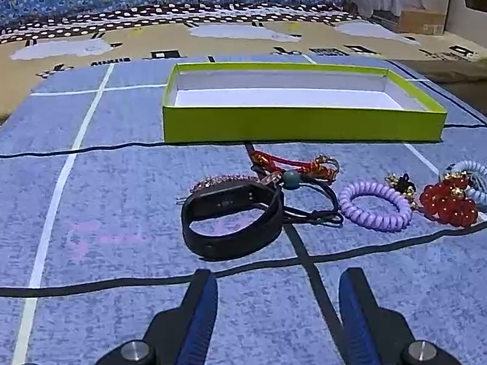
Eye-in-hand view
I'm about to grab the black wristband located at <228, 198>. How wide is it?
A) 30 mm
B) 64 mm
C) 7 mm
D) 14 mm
B
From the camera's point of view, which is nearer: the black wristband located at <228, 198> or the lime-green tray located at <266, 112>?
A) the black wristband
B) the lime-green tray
A
